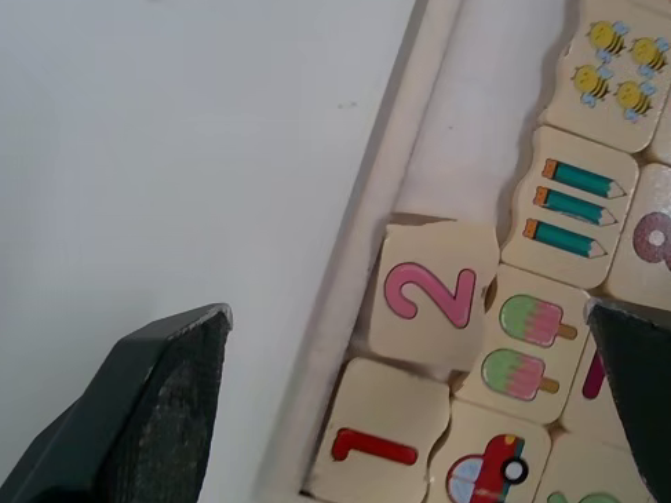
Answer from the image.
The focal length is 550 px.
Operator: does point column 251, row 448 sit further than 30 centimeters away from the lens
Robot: No
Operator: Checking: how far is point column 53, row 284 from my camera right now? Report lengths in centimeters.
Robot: 13.5 centimeters
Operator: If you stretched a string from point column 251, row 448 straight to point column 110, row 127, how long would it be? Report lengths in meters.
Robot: 0.086 meters
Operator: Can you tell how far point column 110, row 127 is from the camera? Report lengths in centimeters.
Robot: 13.5 centimeters
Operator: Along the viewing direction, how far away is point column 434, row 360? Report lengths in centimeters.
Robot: 13.2 centimeters
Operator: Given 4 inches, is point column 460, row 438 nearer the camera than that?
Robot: No
